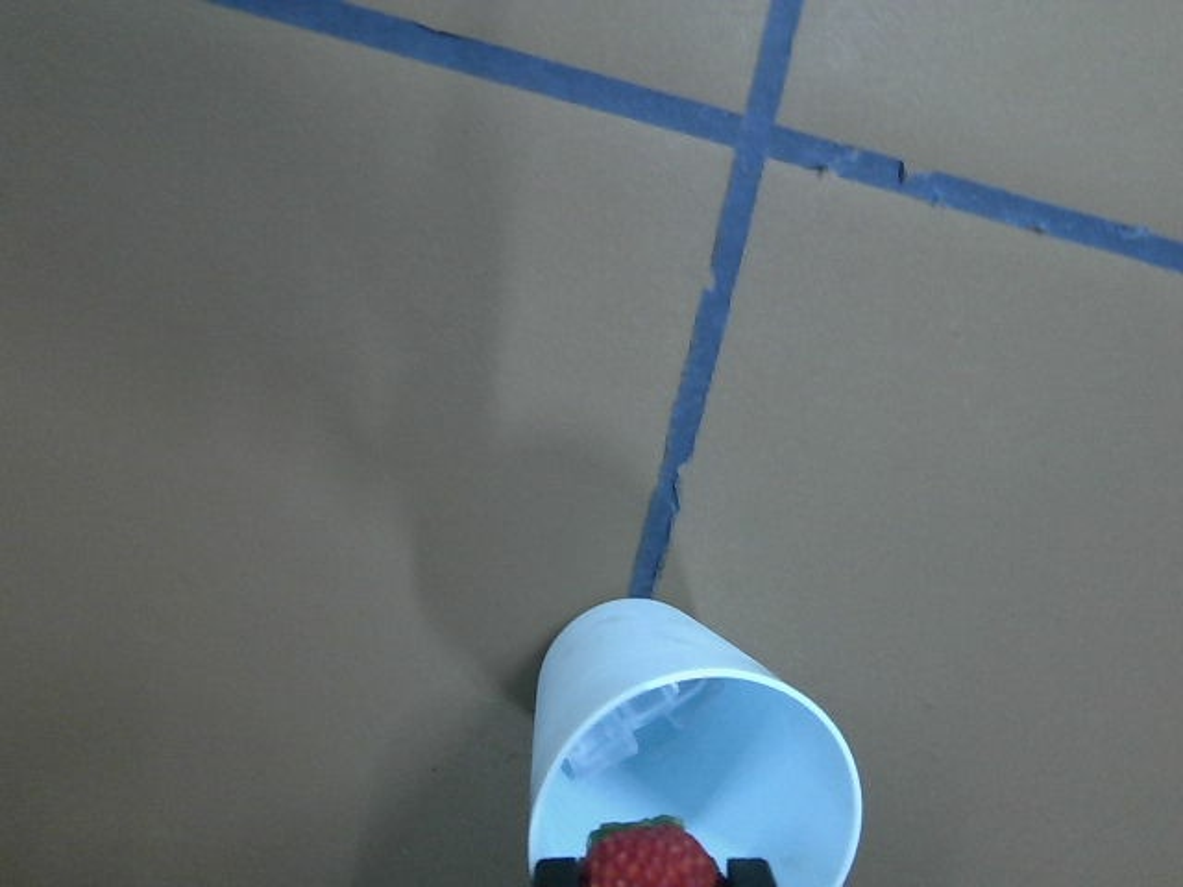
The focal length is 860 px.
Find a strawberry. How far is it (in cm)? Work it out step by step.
Position in the image: (655, 850)
Edges: (588, 851), (705, 851)
Size in the image = 705 − 588 = 117 px
Real size ≈ 2.1 cm
Depth = focal length × real size ÷ size in the image = 860 × 2.1 ÷ 117 = 15.4 cm
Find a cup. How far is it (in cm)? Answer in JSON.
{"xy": [658, 719], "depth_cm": 26.9}
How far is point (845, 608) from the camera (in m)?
0.282
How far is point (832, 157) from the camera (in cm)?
25.9
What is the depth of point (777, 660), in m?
0.281
